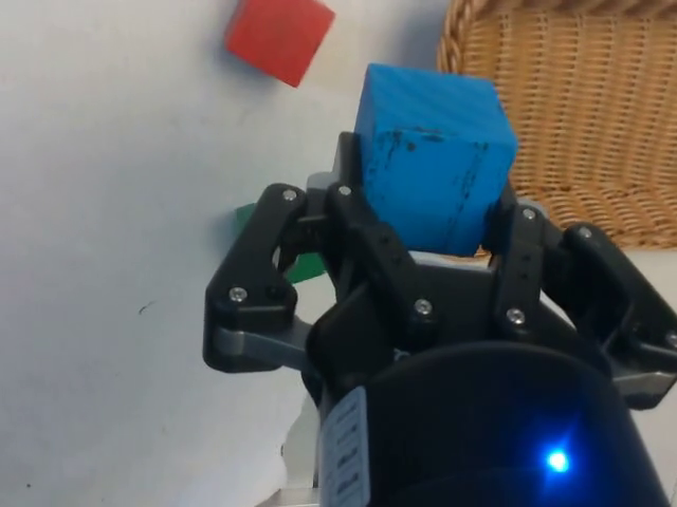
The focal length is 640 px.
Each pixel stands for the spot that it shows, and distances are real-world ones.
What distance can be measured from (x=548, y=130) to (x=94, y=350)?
38.8 centimetres

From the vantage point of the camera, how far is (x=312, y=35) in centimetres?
38.1

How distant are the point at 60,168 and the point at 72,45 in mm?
83

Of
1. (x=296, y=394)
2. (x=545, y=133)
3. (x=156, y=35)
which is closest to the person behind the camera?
(x=156, y=35)

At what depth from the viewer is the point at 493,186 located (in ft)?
0.638

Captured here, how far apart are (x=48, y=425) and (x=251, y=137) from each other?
0.994 ft

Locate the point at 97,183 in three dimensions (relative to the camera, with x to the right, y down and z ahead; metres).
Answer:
(-0.170, -0.057, 0.453)

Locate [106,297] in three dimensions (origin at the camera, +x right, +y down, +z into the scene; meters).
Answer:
(-0.180, 0.025, 0.496)

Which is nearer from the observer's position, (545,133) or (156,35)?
(156,35)

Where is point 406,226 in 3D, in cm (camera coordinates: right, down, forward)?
(2.1, -1.2, 20.3)

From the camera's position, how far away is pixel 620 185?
0.508 m

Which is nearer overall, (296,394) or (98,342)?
(98,342)

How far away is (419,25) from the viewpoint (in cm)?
43.7

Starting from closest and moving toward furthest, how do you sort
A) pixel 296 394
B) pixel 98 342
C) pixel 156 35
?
pixel 156 35 → pixel 98 342 → pixel 296 394

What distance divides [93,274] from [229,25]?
210 mm

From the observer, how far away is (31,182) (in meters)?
0.446

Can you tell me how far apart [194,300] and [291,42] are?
0.730 ft

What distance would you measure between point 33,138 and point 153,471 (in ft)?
1.031

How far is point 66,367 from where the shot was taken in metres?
0.520

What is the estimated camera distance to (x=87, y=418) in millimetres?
548

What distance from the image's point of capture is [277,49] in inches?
15.01

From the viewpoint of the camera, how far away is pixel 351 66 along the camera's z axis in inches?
17.42
